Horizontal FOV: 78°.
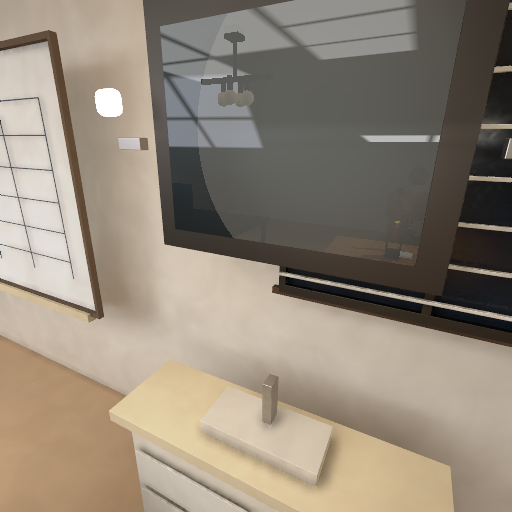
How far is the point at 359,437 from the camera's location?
1.146 meters

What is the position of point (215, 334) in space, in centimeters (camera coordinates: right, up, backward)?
(-24.0, -46.6, -186.5)

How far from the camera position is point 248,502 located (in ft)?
3.585

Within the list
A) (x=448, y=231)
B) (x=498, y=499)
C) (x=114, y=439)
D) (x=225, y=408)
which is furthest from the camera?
(x=114, y=439)

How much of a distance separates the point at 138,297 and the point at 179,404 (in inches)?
38.94

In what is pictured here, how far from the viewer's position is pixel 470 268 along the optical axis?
38.25 inches

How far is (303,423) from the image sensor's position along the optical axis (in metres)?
1.141

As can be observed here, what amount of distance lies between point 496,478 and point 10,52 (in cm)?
295.9

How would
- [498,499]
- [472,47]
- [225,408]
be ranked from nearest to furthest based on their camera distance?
[472,47] → [225,408] → [498,499]

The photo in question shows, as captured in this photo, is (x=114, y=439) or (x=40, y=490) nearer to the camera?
(x=40, y=490)

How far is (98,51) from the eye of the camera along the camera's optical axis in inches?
64.83

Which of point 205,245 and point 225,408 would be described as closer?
point 205,245

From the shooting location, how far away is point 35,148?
164.9 centimetres

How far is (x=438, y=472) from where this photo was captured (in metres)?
1.026

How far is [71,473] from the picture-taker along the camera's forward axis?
1.916 m

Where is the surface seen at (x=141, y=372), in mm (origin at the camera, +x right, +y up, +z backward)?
(-847, -862, -2325)

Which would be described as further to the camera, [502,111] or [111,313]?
[111,313]

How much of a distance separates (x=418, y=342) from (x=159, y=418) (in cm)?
110.2

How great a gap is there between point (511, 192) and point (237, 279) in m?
1.174

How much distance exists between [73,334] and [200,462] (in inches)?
80.10

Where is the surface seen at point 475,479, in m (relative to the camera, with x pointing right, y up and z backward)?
(0.977, -0.995, -1.399)

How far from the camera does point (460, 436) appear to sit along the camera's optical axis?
54.05 inches

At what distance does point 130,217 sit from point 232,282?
764mm
